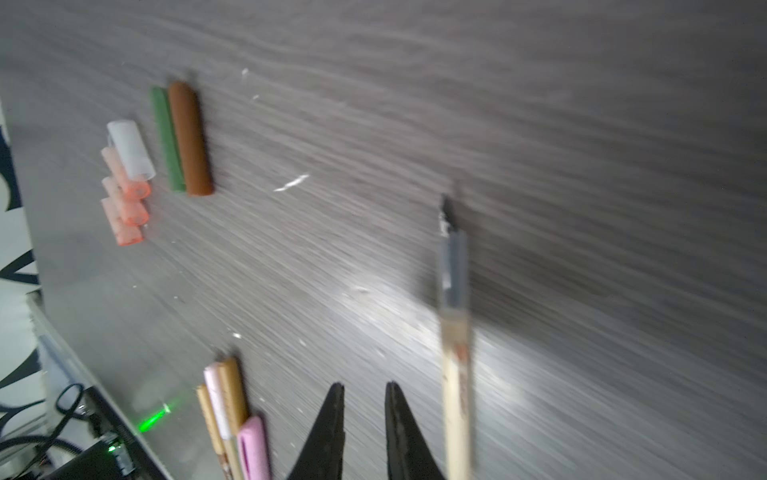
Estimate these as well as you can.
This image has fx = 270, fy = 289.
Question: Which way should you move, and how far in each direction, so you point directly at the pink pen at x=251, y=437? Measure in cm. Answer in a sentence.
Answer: Jog 8.5 cm to the left and 11.3 cm down.

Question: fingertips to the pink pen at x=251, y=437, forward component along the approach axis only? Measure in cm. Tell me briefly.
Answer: About 4.9 cm.

